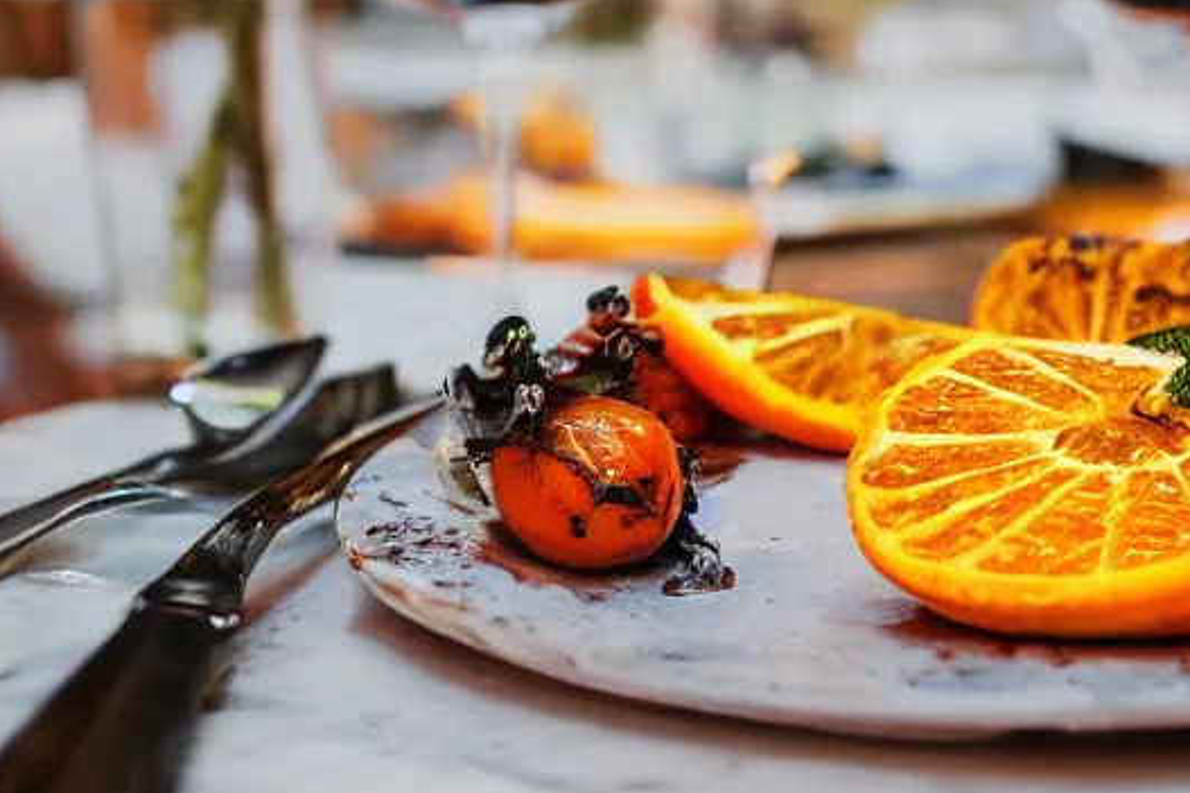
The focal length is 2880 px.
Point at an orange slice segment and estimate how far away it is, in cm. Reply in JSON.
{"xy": [786, 355], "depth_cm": 52.2}
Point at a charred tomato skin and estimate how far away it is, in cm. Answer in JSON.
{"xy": [590, 484], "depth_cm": 45.1}
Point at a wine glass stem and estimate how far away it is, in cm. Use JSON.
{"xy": [504, 123], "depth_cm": 66.4}
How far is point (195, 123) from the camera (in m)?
0.684
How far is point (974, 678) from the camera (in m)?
0.416
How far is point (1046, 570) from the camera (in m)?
0.425
